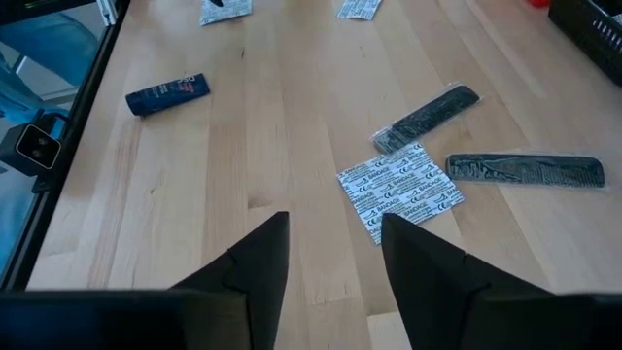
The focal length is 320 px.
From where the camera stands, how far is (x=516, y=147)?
0.990 feet

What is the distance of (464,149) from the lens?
31.1 cm

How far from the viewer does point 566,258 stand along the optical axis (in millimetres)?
244

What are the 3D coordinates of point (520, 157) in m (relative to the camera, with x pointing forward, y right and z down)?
(0.295, 0.199, -0.014)

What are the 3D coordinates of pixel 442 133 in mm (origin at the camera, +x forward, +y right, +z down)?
(325, 138, -41)

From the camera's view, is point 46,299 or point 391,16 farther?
point 391,16

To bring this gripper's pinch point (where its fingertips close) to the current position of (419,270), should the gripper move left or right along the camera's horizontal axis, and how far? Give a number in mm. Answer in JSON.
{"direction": "right", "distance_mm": 17}

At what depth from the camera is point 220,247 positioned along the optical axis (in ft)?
0.983

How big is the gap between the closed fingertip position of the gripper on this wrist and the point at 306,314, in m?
0.175

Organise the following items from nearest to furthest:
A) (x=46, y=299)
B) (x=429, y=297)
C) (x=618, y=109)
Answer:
(x=46, y=299) < (x=429, y=297) < (x=618, y=109)

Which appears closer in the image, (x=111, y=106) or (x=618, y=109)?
(x=618, y=109)

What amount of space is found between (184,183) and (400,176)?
23.1 cm

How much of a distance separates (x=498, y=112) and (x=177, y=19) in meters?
0.520

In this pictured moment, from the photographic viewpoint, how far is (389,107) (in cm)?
35.5

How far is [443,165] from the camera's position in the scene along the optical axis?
305 millimetres

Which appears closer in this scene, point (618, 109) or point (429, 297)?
point (429, 297)

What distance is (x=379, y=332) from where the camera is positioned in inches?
9.39

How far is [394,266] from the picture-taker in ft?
0.313

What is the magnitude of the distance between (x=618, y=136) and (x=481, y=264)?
0.335 m

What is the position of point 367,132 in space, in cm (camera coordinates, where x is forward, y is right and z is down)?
(34.1, 6.3, -4.4)

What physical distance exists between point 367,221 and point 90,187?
0.324 meters

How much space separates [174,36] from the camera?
0.517 m

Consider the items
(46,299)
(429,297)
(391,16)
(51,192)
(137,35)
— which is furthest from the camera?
(137,35)

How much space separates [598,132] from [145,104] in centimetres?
49.9

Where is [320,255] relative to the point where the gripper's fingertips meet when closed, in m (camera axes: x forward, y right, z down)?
(0.170, -0.001, 0.054)

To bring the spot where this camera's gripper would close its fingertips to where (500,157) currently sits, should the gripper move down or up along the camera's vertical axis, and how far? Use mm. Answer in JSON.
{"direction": "up", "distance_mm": 33}

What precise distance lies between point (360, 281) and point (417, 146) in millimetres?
148
